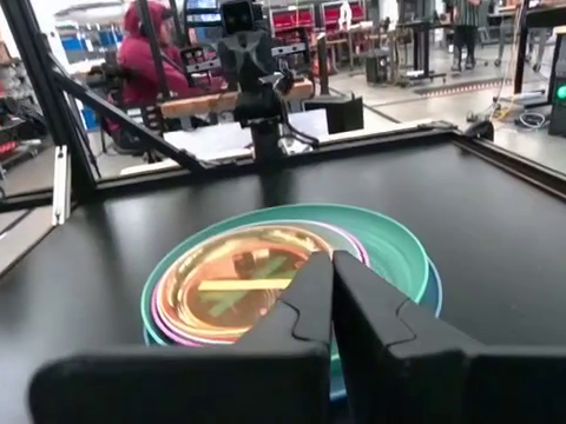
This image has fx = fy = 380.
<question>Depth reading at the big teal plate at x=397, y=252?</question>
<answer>0.365 m</answer>
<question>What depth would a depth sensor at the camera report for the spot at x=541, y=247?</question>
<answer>0.381 m</answer>
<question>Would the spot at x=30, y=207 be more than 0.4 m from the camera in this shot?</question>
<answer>yes</answer>
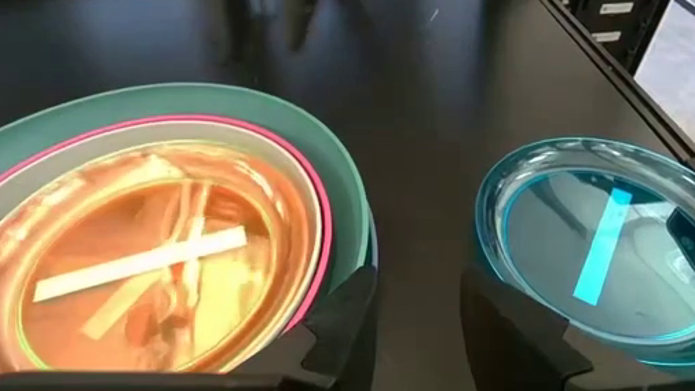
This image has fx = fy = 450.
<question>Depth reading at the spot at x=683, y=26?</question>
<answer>2.007 m</answer>
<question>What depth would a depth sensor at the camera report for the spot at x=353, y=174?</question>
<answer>0.240 m</answer>
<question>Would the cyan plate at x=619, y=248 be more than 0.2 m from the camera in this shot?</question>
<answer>yes</answer>
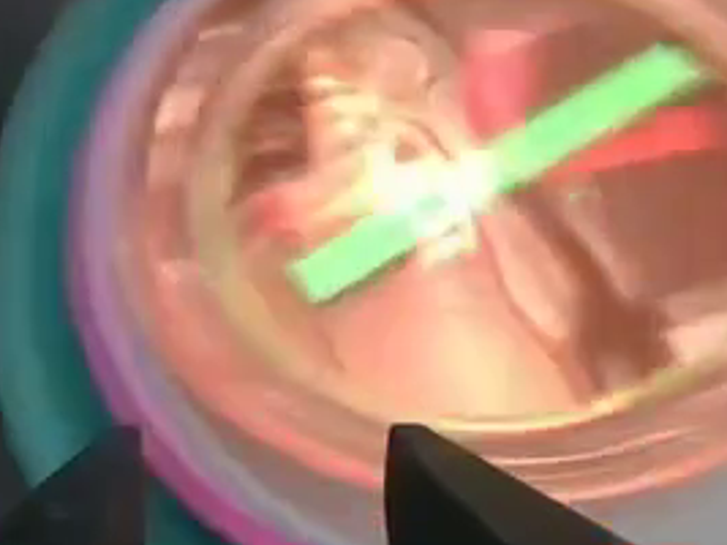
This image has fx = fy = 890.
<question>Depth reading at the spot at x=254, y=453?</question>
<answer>0.168 m</answer>
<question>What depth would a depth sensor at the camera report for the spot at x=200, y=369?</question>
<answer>0.178 m</answer>
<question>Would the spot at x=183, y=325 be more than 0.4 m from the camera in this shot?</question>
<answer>no</answer>
